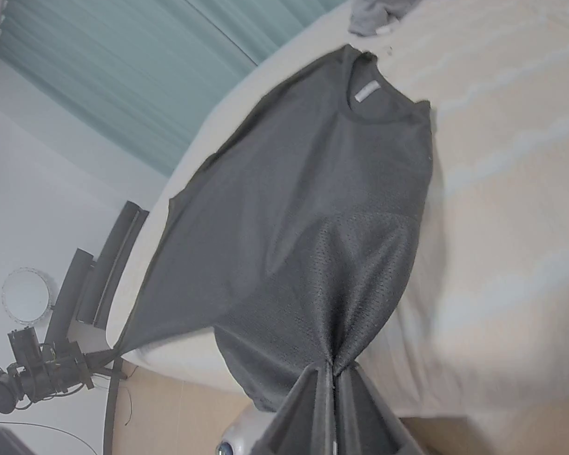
> Identify whichever of the point at 164,217 and the point at 275,21 lies farther from the camera.
The point at 275,21 is deeper.
> Checking: how far is the point at 205,350 from my camera right now?
0.239 m, roughly.
> Which one is farther, camera-wise: the point at 315,171 or the point at 232,210?
The point at 232,210, by depth.
> The point at 518,398 or the point at 393,59: which one is farther away from the camera?
That's the point at 393,59.
> how far apart the point at 393,59 and the point at 275,21
~1.487 m
> How far apart, point to point, are the point at 205,350 and the point at 164,217?
approx 0.611 m
